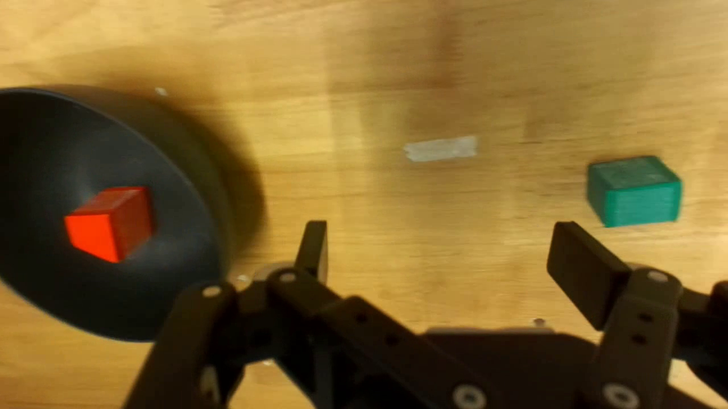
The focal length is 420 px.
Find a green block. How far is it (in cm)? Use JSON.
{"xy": [636, 193], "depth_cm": 20.9}
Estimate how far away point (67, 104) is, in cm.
24.3
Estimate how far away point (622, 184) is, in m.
0.213
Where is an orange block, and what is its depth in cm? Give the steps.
Position in the image: (108, 221)
Opposite edges: (95, 197), (133, 251)
Span in pixels = sqrt((133 - 95)^2 + (251 - 197)^2) = 66 px
True span: about 4.2 cm
Depth = focal length * true span / span in pixels = 420 * 4.2 / 66 = 26.7 cm
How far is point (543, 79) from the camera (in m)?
0.221
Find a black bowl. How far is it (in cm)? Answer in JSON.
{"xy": [188, 226], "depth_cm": 29.9}
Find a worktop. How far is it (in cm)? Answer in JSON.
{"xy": [431, 74], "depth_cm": 22.8}
